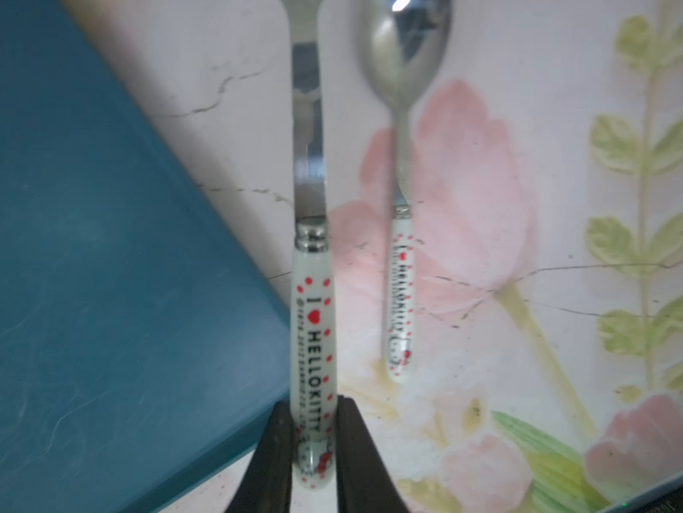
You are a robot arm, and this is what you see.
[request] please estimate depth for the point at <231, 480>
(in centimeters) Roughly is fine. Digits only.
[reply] 18
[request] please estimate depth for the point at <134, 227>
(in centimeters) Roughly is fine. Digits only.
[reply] 13
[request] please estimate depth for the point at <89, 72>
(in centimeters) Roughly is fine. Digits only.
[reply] 11
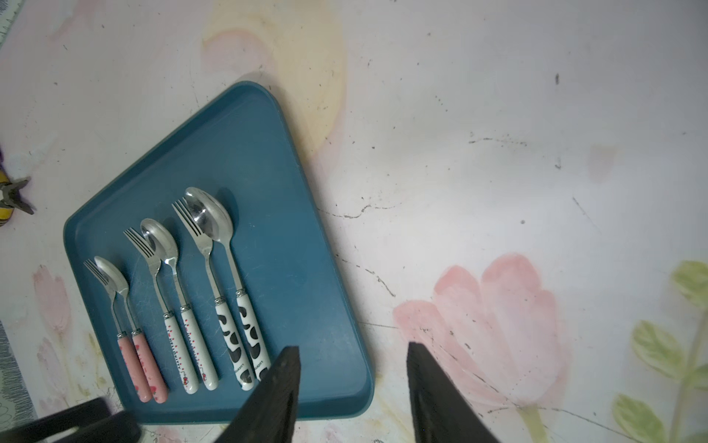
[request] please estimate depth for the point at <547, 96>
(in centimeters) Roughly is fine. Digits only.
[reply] 14
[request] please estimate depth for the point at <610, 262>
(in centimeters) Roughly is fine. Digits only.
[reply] 14
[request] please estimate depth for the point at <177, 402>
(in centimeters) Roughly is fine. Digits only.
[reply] 31
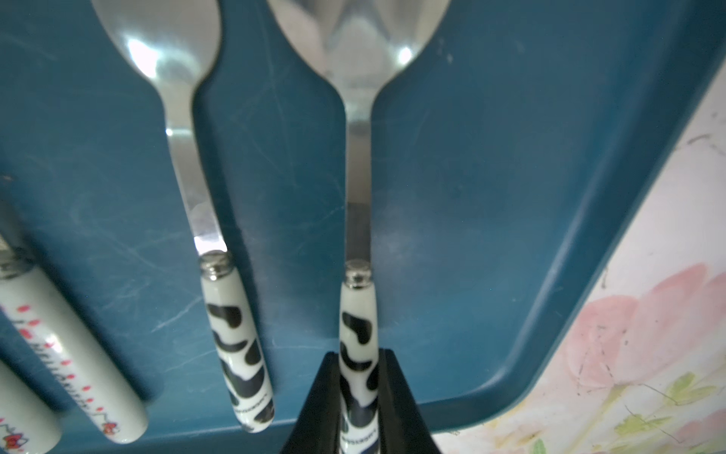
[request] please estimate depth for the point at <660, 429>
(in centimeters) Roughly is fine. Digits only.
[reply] 20
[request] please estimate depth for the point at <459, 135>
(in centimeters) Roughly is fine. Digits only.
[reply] 7
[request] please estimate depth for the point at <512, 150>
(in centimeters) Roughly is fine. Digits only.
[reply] 7
